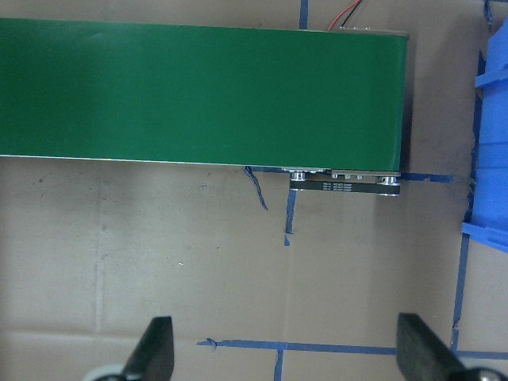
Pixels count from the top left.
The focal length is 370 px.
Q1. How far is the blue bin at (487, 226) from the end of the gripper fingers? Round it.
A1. Around 40 cm.

